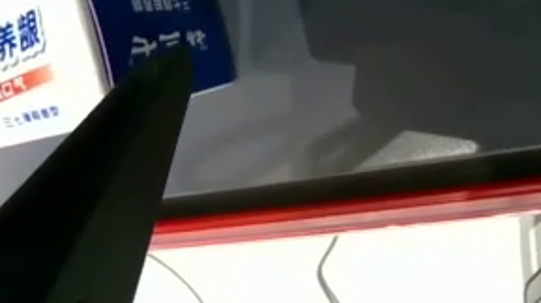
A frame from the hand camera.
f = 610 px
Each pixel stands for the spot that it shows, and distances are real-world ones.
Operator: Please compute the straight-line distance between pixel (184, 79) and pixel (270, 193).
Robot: Approximately 0.075 metres.
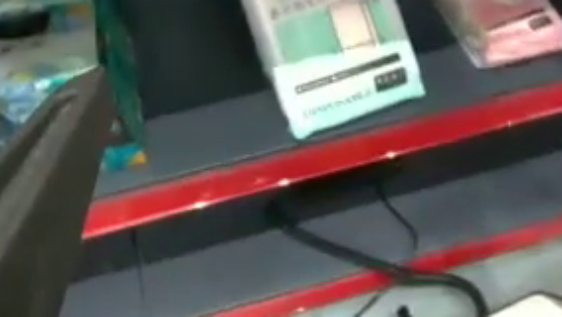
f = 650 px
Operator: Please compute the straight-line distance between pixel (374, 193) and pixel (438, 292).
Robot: Approximately 0.228 metres.
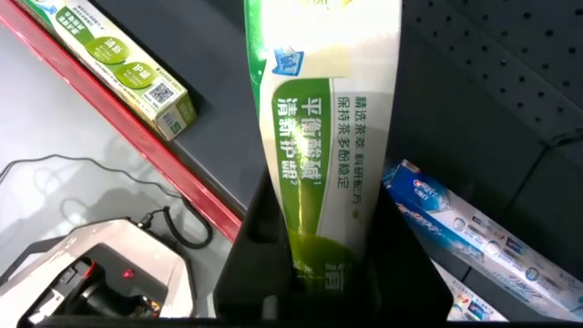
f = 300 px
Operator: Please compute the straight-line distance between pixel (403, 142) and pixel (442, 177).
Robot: Approximately 0.054 metres.
